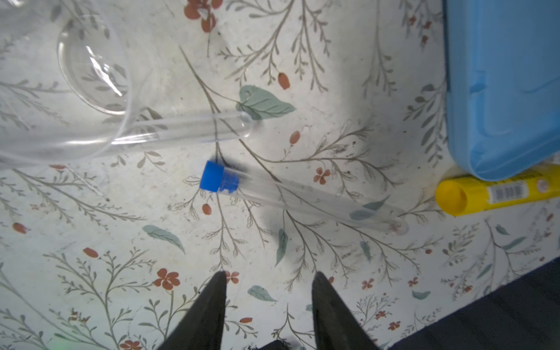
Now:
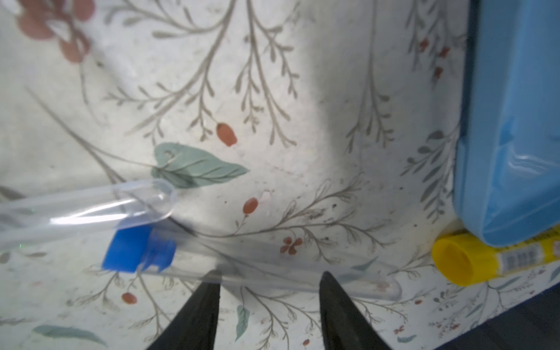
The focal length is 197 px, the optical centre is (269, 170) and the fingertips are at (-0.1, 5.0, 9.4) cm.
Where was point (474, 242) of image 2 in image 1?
[469, 180]
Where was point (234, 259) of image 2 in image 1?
[280, 183]
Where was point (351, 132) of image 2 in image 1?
[365, 82]
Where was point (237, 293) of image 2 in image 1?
[280, 216]
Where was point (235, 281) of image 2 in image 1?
[279, 204]
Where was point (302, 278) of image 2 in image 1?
[329, 210]
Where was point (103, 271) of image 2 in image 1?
[195, 183]
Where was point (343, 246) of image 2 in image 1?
[361, 181]
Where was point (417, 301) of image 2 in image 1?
[427, 250]
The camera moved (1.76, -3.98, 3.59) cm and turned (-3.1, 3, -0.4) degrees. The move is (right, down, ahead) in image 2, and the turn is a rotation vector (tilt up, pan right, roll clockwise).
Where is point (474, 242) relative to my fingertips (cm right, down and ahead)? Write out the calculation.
Same point in image 1: (469, 180)
Lens distortion: small
Without the rotation = (469, 180) rotated by (3.1, -3, 0.4) degrees = (449, 170)
Shift in y = 170 - 242 = -72 px
Pixels from centre = 170 - 170 = 0 px
Depth = (focal length * move down - pixels from centre * move ahead) / shift = (197 * (-3.98) - 0 * 3.59) / (-72) = (-784.06 - 0) / (-72) = -784.06 / (-72) = 10.9 cm
Right of the camera ~ 11.4 cm
Down from the camera ~ 3.7 cm
Offset = (right, down, depth) - fingertips = (11.4, 3.7, 10.9) - (-0.1, 5.0, 9.4) = (11.5, -1.3, 1.5) cm
Between the fingers? no
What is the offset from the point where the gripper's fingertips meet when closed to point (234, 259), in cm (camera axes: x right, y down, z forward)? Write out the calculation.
Same point in image 1: (280, 183)
Lens distortion: small
Without the rotation = (280, 183) rotated by (3.1, -3, 0.4) degrees = (270, 172)
Shift in y = 172 - 259 = -87 px
Pixels from centre = 172 - 170 = 2 px
Depth = (focal length * move down - pixels from centre * move ahead) / shift = (197 * (-3.98) - 2 * 3.59) / (-87) = (-784.06 - 7.18) / (-87) = -791.24 / (-87) = 9.1 cm
Right of the camera ~ -1.6 cm
Down from the camera ~ 3.8 cm
Offset = (right, down, depth) - fingertips = (-1.6, 3.8, 9.1) - (-0.1, 5.0, 9.4) = (-1.5, -1.2, -0.3) cm
Between the fingers? maybe
